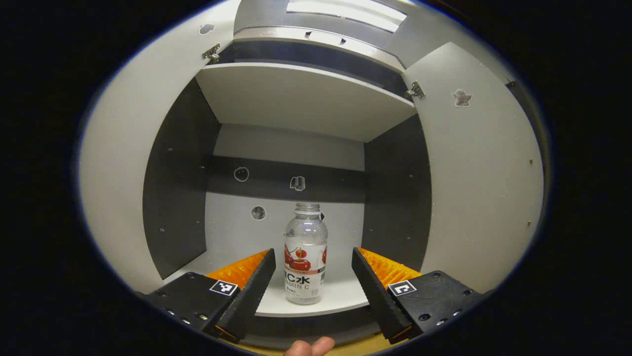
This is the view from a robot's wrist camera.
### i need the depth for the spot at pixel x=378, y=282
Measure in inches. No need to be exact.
3 in.

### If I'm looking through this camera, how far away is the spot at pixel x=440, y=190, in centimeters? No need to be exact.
22 cm.

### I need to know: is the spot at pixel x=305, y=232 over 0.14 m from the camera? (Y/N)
Y.

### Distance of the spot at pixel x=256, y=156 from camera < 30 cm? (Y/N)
N.

